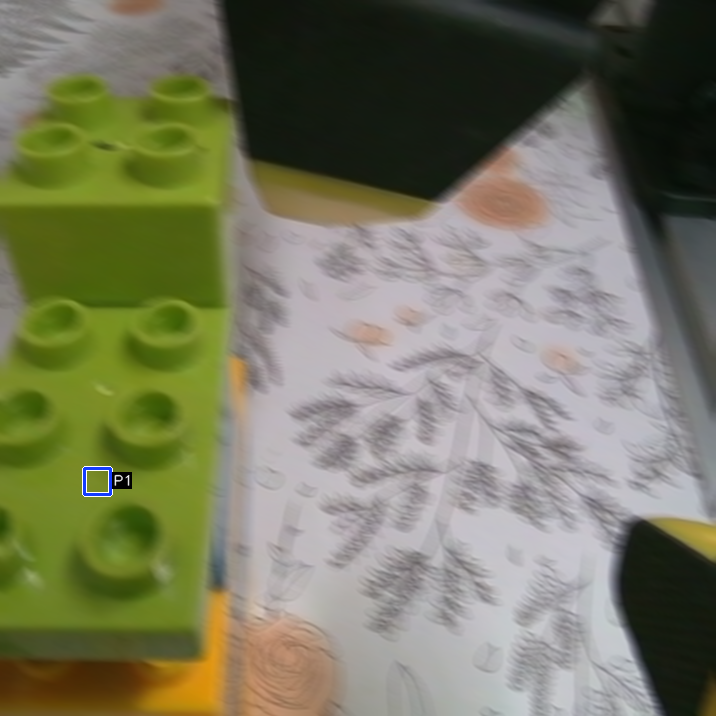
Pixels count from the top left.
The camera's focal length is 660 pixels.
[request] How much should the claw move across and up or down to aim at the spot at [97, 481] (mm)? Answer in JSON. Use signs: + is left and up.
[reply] {"left_mm": 23, "up_mm": 20}
